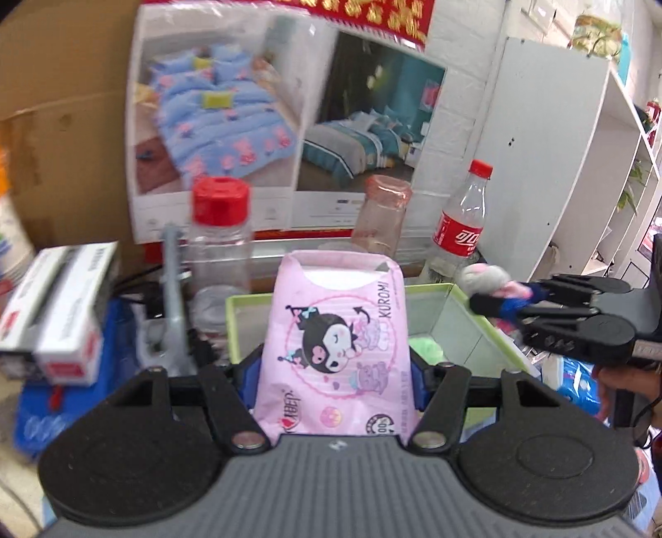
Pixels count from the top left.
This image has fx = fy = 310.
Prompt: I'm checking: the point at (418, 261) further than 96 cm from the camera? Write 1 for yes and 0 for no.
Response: 0

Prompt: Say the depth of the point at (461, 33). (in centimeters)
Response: 34.0 cm

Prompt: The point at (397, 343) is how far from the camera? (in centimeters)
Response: 12.7 cm

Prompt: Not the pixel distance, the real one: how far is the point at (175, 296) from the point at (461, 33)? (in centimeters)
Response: 52.4 cm

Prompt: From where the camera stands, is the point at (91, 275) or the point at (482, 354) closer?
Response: the point at (91, 275)

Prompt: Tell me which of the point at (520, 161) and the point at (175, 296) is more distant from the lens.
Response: the point at (520, 161)

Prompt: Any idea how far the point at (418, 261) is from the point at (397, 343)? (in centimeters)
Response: 35.0 cm

